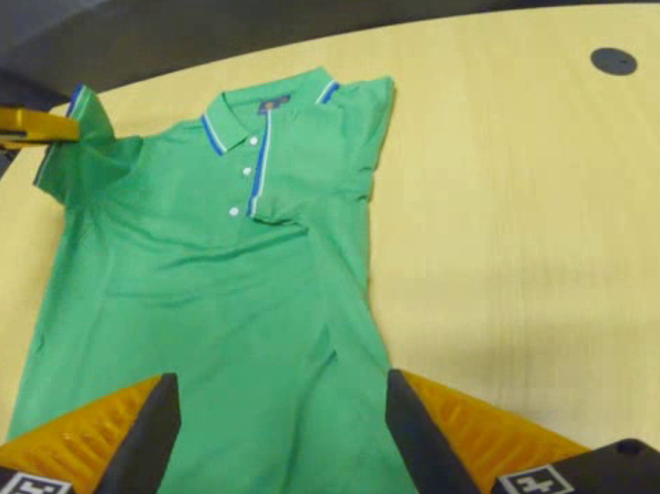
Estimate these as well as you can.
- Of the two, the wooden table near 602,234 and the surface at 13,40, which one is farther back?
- the surface at 13,40
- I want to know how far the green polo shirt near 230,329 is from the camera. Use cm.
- about 33.4cm
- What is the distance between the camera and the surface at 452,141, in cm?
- about 38.5cm
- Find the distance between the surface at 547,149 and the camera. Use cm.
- about 34.5cm
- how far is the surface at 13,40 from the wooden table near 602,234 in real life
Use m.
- about 0.928m
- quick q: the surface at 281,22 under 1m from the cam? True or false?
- true
